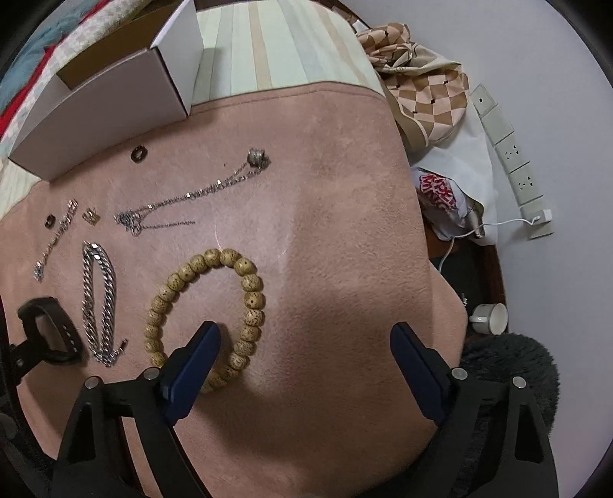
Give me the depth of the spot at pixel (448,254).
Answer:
56.5 centimetres
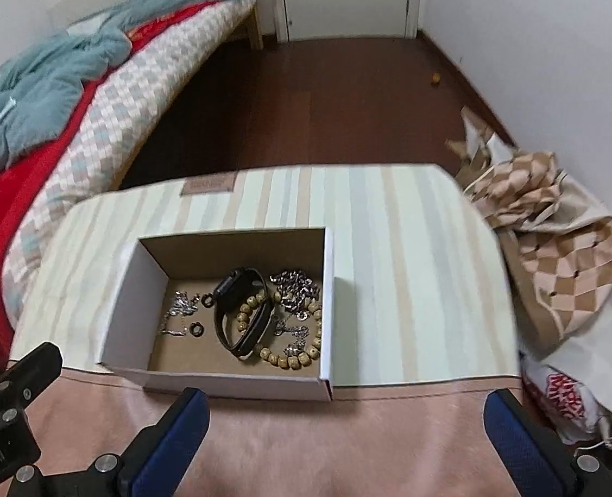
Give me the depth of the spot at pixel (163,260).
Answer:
30.2 centimetres
